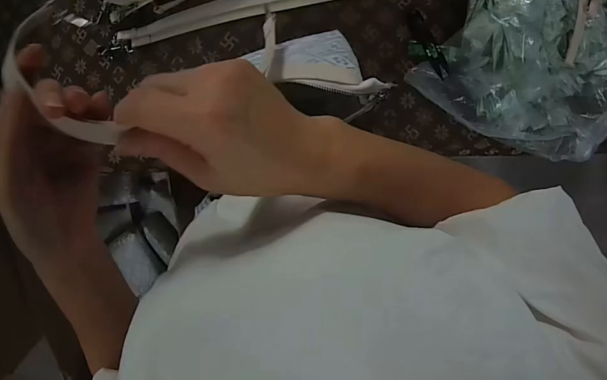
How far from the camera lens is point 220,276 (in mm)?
212

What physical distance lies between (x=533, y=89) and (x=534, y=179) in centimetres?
110.2

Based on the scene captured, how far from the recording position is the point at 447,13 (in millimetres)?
477

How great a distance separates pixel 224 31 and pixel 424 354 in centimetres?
46.7

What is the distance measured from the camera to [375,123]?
0.518 m

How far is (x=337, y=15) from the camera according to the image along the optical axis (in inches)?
18.71

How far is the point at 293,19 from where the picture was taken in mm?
476

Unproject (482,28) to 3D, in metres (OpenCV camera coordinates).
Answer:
(0.222, -0.205, 0.425)

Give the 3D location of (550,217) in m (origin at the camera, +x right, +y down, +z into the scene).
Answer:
(0.149, 0.018, 0.202)

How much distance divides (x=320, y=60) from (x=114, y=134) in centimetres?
24.3

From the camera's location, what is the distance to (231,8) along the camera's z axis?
481 millimetres

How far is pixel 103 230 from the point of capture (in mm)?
1205

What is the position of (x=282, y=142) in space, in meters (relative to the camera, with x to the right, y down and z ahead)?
(-0.011, -0.025, 0.207)

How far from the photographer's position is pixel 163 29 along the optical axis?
18.96 inches

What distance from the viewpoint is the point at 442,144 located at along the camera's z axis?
0.525 m
